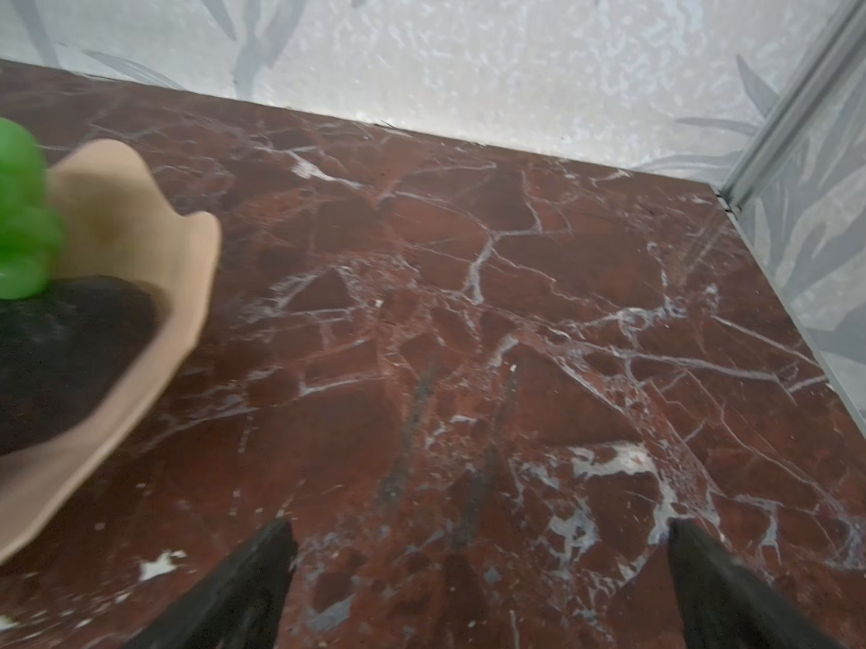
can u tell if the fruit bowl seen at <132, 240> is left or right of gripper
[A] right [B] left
B
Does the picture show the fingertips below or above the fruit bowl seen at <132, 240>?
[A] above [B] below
B
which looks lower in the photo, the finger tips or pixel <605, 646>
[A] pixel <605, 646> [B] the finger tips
A
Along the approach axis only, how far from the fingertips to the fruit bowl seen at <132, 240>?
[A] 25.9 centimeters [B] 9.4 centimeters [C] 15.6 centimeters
C
